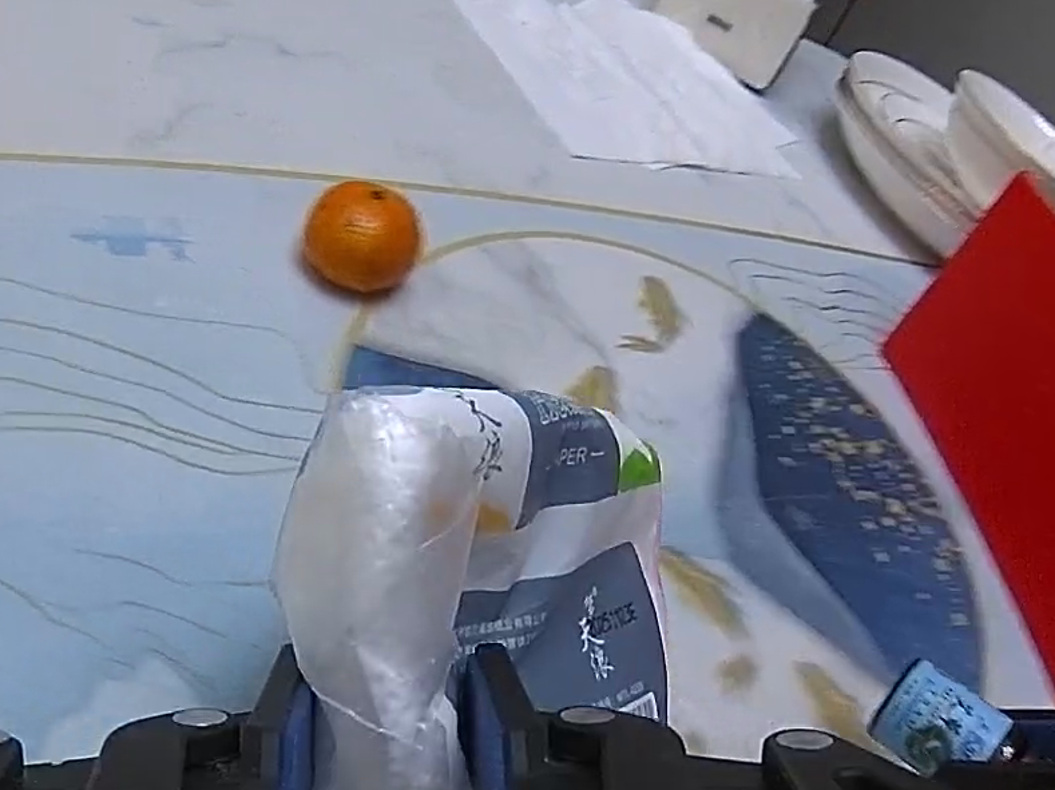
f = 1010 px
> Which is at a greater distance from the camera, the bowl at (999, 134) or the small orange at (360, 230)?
the bowl
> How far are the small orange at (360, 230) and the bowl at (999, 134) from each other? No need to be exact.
382 mm
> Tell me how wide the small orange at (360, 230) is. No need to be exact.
35 mm
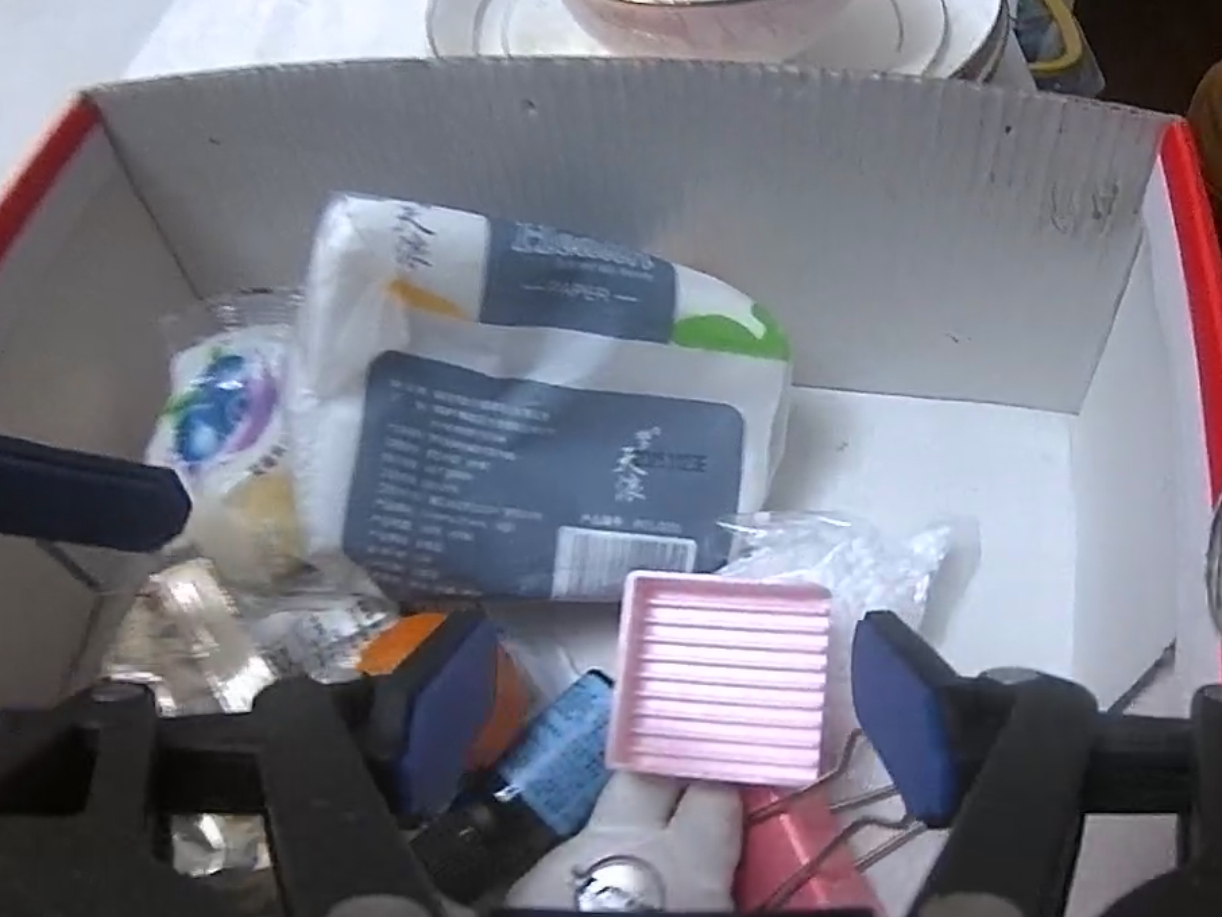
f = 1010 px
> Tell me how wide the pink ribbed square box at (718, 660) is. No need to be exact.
43 mm
